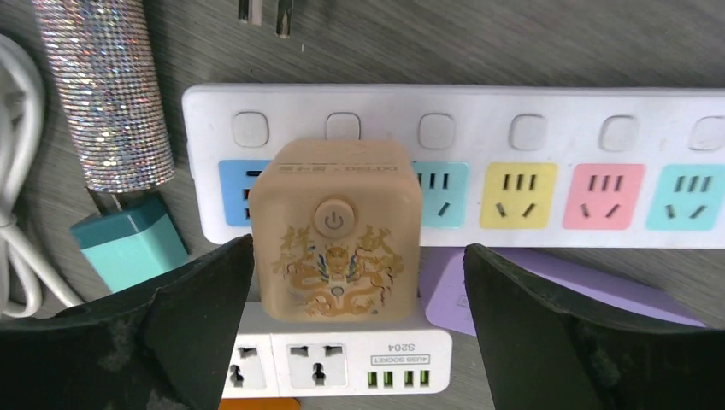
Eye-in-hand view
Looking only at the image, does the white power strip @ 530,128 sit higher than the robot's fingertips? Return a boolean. True
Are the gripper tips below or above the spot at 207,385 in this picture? Above
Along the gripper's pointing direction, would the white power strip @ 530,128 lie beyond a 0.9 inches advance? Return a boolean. True
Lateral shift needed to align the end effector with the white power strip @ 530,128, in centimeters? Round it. 8 centimeters right
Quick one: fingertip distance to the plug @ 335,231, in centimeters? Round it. 3 centimeters
